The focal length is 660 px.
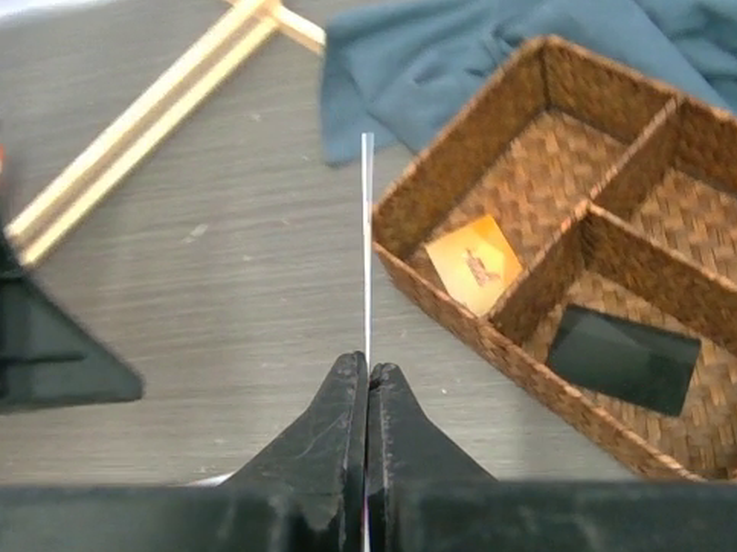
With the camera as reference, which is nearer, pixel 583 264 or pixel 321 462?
pixel 321 462

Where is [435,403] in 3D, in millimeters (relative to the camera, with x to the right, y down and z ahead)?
(45, 85, 434)

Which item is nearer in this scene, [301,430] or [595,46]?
[301,430]

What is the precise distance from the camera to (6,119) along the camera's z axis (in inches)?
28.45

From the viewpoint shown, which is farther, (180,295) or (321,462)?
(180,295)

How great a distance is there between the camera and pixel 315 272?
50.9cm

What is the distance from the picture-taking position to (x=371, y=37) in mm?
571

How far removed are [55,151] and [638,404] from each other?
59.0cm

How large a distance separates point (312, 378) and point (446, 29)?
1.032 ft

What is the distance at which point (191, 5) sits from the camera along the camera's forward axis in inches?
28.07

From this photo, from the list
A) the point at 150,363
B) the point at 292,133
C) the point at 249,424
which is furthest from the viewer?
the point at 292,133

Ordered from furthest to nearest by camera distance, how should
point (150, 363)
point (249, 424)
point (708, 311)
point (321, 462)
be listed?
point (150, 363), point (249, 424), point (708, 311), point (321, 462)

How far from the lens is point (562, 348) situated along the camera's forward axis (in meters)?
0.422

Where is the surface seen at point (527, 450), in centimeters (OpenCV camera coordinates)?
(9.8, 10.8, 40.3)

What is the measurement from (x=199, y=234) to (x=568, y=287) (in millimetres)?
306

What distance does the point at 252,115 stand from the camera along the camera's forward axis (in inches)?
23.88

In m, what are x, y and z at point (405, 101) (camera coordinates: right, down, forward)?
(0.029, -0.137, 0.522)

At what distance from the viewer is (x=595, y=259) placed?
0.423 metres

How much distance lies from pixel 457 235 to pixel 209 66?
0.306 m

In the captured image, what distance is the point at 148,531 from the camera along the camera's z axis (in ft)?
0.106

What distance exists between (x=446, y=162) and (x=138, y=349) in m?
0.282

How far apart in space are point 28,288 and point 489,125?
310mm

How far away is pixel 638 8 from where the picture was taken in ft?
1.422
